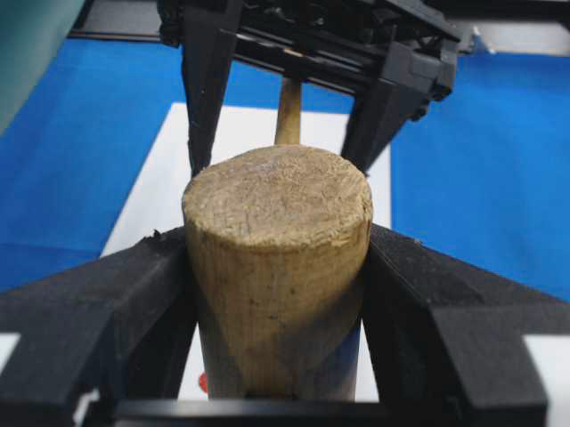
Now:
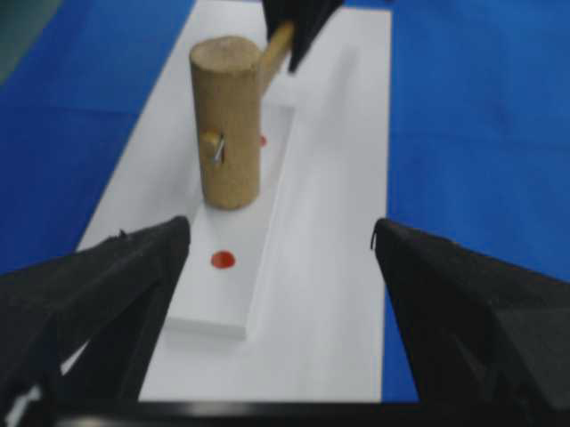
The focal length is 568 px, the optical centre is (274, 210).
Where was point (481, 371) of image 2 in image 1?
on the gripper
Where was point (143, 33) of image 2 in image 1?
[112, 142]
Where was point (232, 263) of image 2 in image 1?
out of view
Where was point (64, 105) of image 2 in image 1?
[14, 237]
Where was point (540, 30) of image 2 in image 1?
[558, 134]
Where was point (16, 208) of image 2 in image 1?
out of view
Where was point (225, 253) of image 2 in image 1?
out of view
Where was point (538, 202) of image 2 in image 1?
out of view
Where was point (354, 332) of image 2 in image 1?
out of view
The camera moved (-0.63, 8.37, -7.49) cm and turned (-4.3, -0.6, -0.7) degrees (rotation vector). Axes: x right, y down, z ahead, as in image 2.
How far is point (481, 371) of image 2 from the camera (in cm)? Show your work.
Match in image 1: it moves with the camera, so can't triangulate
Estimated depth: about 12.3 cm
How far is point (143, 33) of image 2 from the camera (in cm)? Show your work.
Match in image 1: (112, 142)
Lens distortion: small
Without the rotation = (112, 142) rotated by (4.3, 0.6, 0.7) degrees = (118, 97)
Parallax in y = 97 - 33 = 64 px
Pixels from centre = 97 - 210 = -113 px
Depth = (focal length * move down - pixels from centre * move ahead) / parallax = (568 * 8.37 - (-113) * (-7.49)) / 64 = (4754.16 - 846.37) / 64 = 3907.79 / 64 = 61.1 cm
